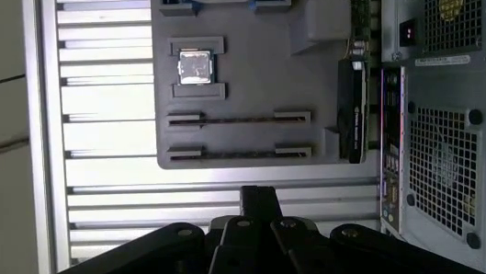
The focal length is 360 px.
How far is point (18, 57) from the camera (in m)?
1.178
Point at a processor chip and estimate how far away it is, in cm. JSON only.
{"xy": [196, 62], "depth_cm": 36.4}
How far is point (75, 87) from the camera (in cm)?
38.4
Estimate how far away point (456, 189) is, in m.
0.256
